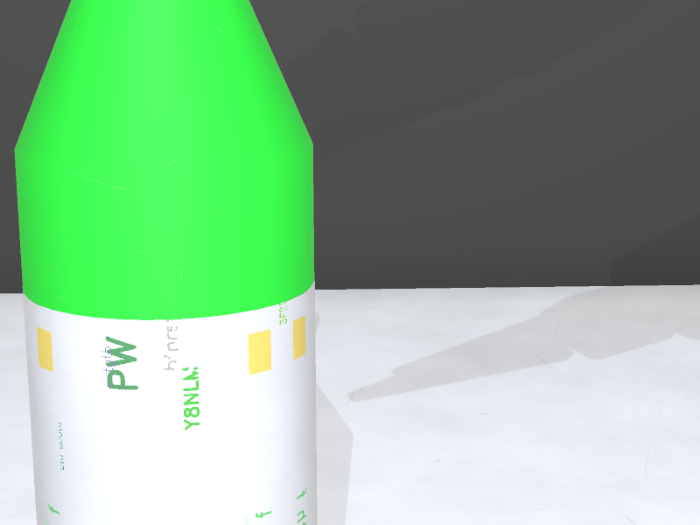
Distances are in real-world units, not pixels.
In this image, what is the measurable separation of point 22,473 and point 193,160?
349 mm

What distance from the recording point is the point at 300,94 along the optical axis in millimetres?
919

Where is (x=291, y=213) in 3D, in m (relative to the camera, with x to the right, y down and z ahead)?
(-0.014, -0.012, 0.341)

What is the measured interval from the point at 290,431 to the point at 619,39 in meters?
0.63

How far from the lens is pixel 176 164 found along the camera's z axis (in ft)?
1.05

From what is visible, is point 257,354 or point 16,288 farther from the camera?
point 16,288

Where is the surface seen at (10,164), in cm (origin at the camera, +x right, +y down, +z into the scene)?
(-22.6, -6.6, 92.3)

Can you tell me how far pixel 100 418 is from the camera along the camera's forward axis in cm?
33.6

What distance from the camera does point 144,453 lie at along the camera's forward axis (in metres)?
0.34

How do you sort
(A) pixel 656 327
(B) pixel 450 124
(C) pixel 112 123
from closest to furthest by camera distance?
(C) pixel 112 123
(A) pixel 656 327
(B) pixel 450 124

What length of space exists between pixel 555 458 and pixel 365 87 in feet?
1.17

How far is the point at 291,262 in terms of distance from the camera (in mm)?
344

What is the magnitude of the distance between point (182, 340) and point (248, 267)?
0.02 m

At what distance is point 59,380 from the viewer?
0.34 meters

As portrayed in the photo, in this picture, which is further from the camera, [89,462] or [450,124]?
[450,124]

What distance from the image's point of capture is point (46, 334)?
0.34 m

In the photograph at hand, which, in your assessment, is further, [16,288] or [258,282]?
[16,288]

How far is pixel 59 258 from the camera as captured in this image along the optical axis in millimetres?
332

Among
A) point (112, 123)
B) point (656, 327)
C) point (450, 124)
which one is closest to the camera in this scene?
point (112, 123)

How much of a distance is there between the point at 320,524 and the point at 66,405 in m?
0.25

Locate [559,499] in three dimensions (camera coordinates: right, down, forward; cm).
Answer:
(9.1, 10.2, 59.9)

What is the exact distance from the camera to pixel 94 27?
32.9 cm

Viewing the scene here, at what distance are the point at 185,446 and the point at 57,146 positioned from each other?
0.257 feet
